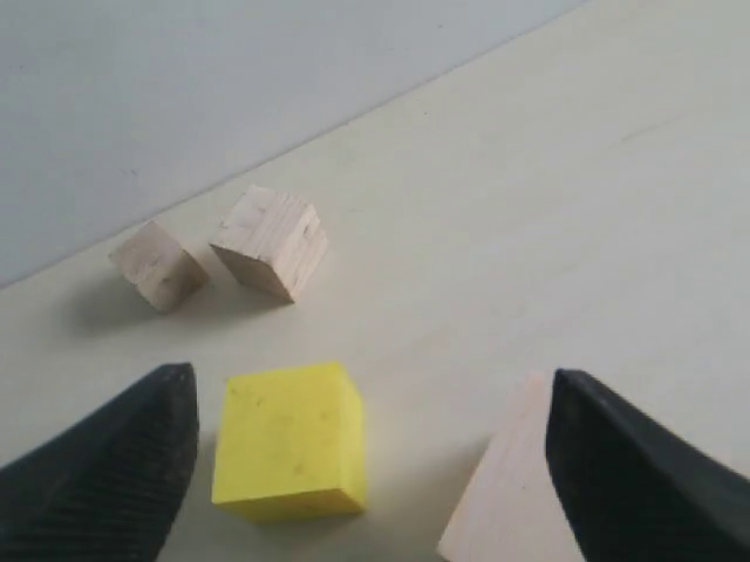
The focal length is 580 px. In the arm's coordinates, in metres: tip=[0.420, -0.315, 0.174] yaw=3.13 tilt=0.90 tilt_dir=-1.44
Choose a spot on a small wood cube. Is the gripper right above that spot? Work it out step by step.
Small wood cube: pixel (270, 240)
Spot straight below the gripper: (449, 520)
Offset right in the picture ≈ -0.097 m
Offset up in the picture ≈ 0.155 m
Picture right, in the arm's axes = (cos(yaw), sin(yaw)) = (cos(3.13), sin(3.13)) = (-1.000, 0.012)
Picture up, in the arm's axes = (-sin(yaw), cos(yaw)) = (-0.012, -1.000)
Move = offset right * picture right + offset up * picture up = -0.097 * (-1.000, 0.012) + 0.155 * (-0.012, -1.000) = (0.095, -0.156) m
Target = tip + move = (0.420, -0.315) + (0.095, -0.156) = (0.515, -0.471) m
Length of the move = sqrt(0.095^2 + (-0.156)^2) = 0.183 m
Lined up (within 0.02 m)? 0.183 >= 0.02, so no
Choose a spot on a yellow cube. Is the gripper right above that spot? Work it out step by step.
Yellow cube: pixel (290, 450)
Spot straight below the gripper: (449, 520)
Offset right in the picture ≈ -0.068 m
Offset up in the picture ≈ 0.024 m
Picture right, in the arm's axes = (cos(yaw), sin(yaw)) = (cos(3.13), sin(3.13)) = (-1.000, 0.012)
Picture up, in the arm's axes = (-sin(yaw), cos(yaw)) = (-0.012, -1.000)
Move = offset right * picture right + offset up * picture up = -0.068 * (-1.000, 0.012) + 0.024 * (-0.012, -1.000) = (0.068, -0.025) m
Target = tip + move = (0.420, -0.315) + (0.068, -0.025) = (0.488, -0.340) m
Length of the move = sqrt(0.068^2 + (-0.025)^2) = 0.072 m
Lined up (within 0.02 m)? 0.072 >= 0.02, so no
